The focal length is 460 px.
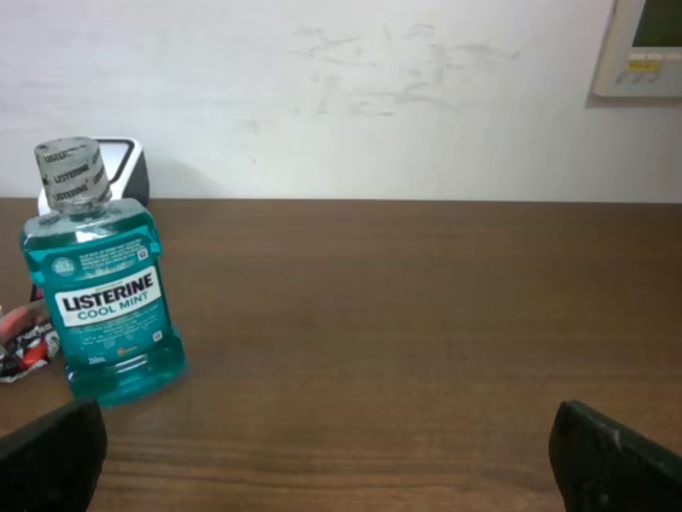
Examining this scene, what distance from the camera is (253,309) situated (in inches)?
16.15

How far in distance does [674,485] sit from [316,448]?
9.66 inches

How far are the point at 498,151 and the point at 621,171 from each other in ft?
0.593

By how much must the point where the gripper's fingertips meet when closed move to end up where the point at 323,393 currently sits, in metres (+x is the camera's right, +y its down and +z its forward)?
(-0.009, 0.062, 0.231)

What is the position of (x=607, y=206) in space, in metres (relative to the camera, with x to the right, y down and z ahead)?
(0.367, -0.068, 0.645)

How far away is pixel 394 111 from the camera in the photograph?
0.588 m

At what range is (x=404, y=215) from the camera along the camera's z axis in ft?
1.966

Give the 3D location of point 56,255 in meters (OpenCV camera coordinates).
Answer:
(-0.156, 0.000, 0.245)

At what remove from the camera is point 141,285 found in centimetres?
27.8

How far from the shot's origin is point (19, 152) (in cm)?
59.2

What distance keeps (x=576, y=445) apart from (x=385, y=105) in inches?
21.51

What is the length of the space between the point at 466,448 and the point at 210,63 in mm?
496

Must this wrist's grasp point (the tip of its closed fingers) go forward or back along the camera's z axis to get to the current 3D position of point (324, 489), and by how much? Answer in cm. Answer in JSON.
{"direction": "forward", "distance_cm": 16.7}

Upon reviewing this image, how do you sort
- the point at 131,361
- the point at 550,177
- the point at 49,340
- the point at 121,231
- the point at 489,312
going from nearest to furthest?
the point at 121,231 → the point at 131,361 → the point at 49,340 → the point at 489,312 → the point at 550,177

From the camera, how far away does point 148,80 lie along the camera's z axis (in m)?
0.555

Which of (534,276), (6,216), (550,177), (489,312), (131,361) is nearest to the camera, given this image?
(131,361)

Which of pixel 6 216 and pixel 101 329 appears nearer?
pixel 101 329

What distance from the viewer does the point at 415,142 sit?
0.610 m

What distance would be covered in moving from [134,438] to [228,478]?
70 mm

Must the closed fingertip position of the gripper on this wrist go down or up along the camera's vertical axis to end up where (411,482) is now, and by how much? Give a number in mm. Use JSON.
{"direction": "down", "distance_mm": 97}

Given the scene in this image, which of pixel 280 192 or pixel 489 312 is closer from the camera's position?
pixel 489 312

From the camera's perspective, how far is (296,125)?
59.1cm

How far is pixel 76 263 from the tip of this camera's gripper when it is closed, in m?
0.214

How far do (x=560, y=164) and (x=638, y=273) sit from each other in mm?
205

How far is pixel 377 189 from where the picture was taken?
642mm

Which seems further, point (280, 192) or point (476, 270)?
point (280, 192)

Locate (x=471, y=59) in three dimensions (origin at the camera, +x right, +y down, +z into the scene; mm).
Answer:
(157, -239, 562)
